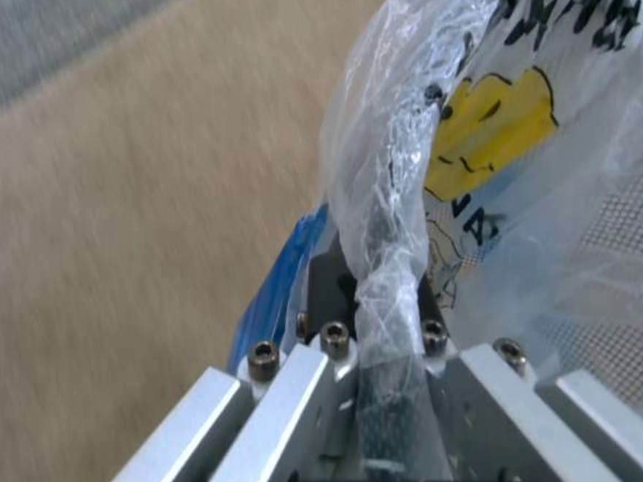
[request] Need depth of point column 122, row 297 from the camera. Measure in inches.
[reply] Around 15 inches.
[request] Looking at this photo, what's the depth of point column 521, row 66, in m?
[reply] It's roughly 0.15 metres from the lens.
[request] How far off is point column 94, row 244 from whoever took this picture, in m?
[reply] Around 0.39 metres.
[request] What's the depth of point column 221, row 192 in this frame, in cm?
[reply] It's 47 centimetres away.
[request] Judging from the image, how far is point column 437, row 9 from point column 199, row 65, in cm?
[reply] It comes to 46 centimetres.
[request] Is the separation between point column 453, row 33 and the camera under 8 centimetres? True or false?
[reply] False
